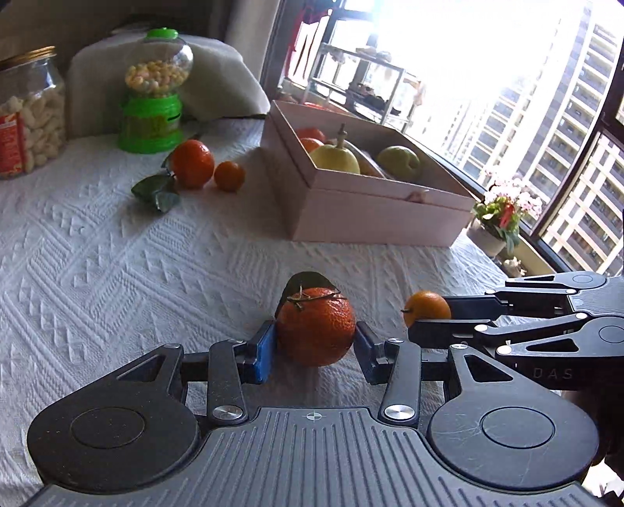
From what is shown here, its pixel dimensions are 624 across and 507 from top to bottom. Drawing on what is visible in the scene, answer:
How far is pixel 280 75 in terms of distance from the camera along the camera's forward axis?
902mm

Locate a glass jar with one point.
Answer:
[27, 113]

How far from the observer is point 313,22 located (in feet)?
3.716

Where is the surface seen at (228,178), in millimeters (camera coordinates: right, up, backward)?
(-78, 74, -255)

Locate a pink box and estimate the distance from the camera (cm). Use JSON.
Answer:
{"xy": [374, 215], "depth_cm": 24.4}

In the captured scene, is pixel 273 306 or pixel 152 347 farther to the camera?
pixel 273 306

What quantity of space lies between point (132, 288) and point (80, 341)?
5.0 centimetres

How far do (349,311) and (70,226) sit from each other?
0.220 metres

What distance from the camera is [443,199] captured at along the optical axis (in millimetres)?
257

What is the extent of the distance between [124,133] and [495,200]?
1.650 metres

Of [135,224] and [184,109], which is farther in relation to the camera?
[184,109]

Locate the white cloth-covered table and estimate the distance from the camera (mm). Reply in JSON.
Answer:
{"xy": [117, 254], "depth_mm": 172}

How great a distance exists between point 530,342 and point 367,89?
7.138ft

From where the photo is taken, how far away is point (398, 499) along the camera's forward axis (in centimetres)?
3.6

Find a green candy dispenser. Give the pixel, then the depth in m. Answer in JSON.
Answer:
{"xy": [154, 94], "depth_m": 0.251}

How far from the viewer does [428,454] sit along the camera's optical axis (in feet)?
0.151

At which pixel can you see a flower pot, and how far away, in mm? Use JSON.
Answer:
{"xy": [503, 211], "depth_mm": 1321}

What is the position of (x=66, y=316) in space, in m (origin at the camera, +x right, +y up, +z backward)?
(-0.148, -0.035, -0.126)

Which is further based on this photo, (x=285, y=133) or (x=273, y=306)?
(x=285, y=133)

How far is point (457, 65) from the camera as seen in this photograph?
1627 millimetres

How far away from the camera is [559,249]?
4.506 ft

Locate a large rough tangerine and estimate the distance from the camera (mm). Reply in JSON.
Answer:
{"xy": [316, 326], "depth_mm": 128}

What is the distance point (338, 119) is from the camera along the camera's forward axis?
1.193 feet
